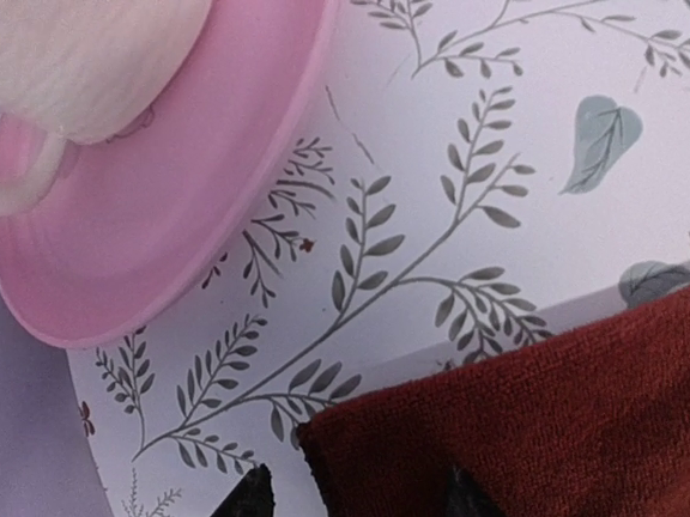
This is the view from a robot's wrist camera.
Seen from the gripper's frame, the fingertips reach the towel at [598, 433] by moving 57 mm to the right, 20 mm up and 5 mm back.
